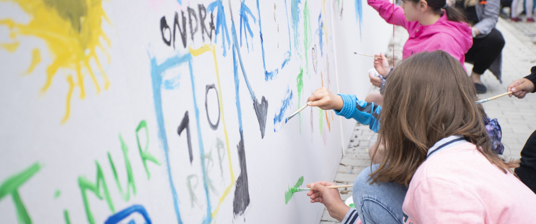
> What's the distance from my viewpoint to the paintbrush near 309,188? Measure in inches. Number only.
66.2
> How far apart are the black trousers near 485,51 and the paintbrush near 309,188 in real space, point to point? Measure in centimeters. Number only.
201.3
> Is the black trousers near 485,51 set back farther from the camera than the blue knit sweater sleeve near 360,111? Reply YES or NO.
YES
